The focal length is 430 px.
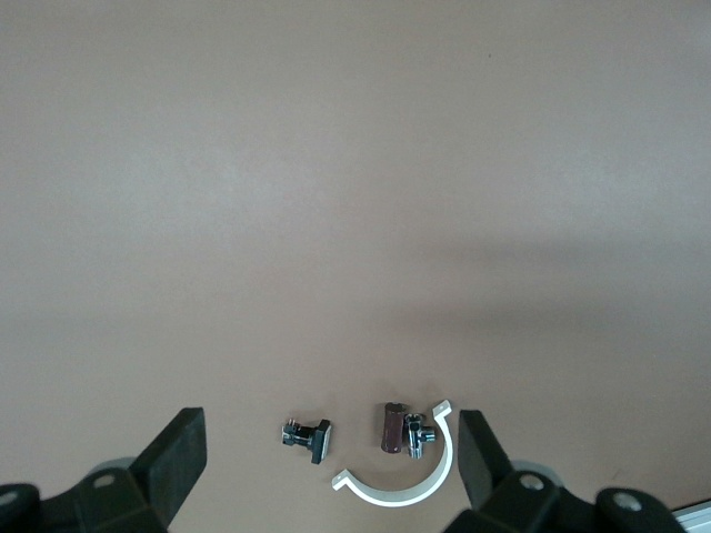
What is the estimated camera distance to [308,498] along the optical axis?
24.43 inches

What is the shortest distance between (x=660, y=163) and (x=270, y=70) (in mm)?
519

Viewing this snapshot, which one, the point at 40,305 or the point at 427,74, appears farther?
the point at 40,305

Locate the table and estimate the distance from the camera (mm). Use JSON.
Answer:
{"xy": [331, 455], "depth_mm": 612}

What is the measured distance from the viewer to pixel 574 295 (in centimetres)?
57.8

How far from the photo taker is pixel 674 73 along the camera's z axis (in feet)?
1.777

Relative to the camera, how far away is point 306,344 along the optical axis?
23.25 inches

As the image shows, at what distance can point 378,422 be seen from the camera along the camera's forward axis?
604mm

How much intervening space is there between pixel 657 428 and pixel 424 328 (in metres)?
0.362

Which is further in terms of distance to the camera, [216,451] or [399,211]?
[216,451]

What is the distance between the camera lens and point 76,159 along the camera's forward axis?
56.2 cm

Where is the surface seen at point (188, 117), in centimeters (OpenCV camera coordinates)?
(-22.1, -20.0, 55.4)

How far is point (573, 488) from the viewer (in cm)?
61.4

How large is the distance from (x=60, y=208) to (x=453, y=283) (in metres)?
0.536

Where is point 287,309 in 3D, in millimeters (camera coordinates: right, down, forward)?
(-97, 51, 585)

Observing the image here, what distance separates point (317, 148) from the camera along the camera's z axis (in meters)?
0.557

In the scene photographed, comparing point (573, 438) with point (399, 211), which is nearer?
point (399, 211)

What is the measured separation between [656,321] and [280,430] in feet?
1.772
